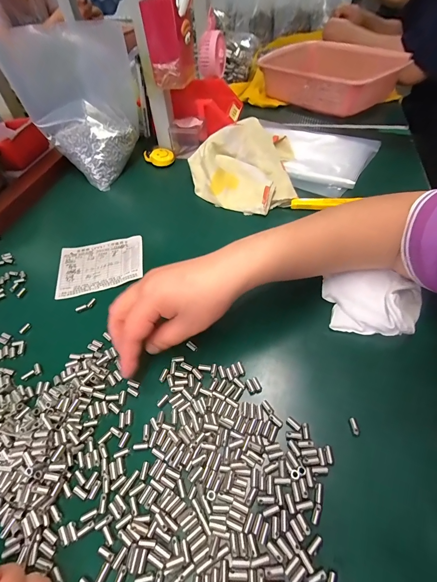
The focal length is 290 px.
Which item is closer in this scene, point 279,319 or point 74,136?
point 279,319

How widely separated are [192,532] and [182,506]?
0.056 ft

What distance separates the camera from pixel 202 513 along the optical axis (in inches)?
8.38

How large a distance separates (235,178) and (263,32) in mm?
1061

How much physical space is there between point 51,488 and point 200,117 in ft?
1.90

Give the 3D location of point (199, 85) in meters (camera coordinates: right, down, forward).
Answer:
(-0.038, -0.416, 0.593)

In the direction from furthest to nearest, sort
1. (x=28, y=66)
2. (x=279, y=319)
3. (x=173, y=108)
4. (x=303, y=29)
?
(x=303, y=29) → (x=173, y=108) → (x=28, y=66) → (x=279, y=319)

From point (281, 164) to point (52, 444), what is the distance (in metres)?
0.47

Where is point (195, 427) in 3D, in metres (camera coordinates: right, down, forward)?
(-0.019, 0.115, 0.246)

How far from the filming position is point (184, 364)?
289 mm

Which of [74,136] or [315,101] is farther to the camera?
[315,101]

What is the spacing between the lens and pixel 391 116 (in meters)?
0.61

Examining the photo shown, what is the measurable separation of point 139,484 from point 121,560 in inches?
1.73

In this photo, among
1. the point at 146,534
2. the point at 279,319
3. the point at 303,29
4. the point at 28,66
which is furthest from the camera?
the point at 303,29

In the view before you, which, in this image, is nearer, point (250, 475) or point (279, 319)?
point (250, 475)

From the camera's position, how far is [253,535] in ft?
0.67

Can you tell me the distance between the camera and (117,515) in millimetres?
216

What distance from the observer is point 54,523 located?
0.21 metres

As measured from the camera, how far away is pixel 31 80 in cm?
44.3

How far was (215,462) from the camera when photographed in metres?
0.23

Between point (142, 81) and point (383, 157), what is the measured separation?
0.44m

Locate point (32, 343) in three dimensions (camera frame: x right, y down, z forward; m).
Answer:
(-0.202, 0.057, 0.318)

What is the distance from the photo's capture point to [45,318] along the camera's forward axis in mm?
338
